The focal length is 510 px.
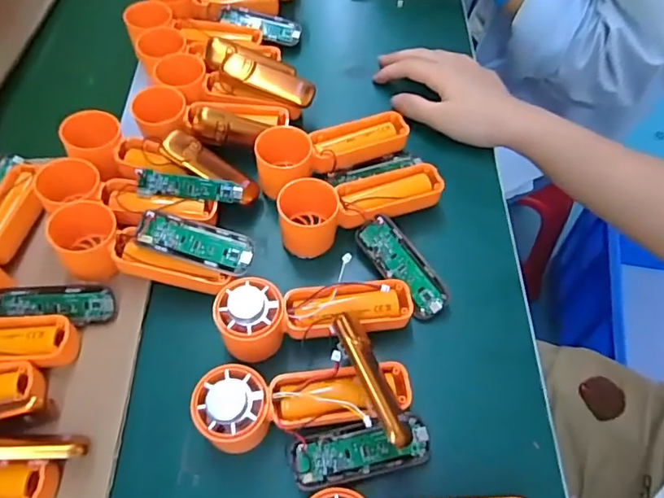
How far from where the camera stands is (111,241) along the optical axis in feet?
1.172

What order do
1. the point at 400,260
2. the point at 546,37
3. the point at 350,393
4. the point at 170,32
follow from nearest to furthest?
the point at 350,393, the point at 400,260, the point at 170,32, the point at 546,37

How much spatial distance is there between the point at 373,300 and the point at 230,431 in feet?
0.408

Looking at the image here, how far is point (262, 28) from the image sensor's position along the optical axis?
512 mm

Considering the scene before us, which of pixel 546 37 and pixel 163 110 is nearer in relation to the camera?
pixel 163 110

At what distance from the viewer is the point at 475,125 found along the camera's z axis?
429mm

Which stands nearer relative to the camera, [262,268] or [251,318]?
[251,318]

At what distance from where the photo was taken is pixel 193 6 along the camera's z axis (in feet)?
1.657

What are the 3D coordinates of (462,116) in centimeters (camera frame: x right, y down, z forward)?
(11.1, -11.2, 42.9)

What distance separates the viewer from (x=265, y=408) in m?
0.294

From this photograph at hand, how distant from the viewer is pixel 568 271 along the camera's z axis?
1.003 meters

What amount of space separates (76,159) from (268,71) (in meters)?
0.177

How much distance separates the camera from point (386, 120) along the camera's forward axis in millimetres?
430

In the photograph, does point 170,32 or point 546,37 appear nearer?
point 170,32

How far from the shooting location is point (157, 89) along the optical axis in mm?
426

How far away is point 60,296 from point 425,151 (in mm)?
305

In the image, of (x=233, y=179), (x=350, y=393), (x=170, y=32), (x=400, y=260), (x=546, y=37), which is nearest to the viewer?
(x=350, y=393)

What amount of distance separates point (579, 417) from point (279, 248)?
30.6cm

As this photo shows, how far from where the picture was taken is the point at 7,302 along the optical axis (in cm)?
35.0

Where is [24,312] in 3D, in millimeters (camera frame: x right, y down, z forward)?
(-213, 44, 350)

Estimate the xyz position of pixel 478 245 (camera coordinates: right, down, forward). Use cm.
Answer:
(11.8, -0.3, 40.7)

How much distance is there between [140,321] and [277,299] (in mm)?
109

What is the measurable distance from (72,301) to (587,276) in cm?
86.6
